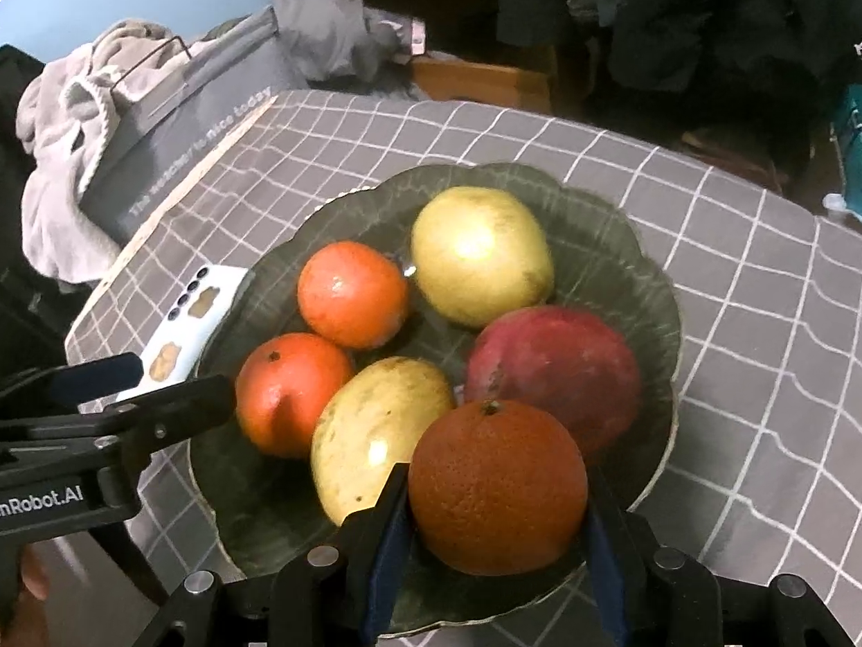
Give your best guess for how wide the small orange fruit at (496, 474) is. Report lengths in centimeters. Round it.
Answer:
4 centimeters
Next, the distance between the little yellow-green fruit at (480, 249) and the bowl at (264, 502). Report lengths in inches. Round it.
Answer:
7 inches
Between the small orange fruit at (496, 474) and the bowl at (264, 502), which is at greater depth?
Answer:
The bowl
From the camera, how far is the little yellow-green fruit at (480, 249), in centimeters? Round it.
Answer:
19 centimeters
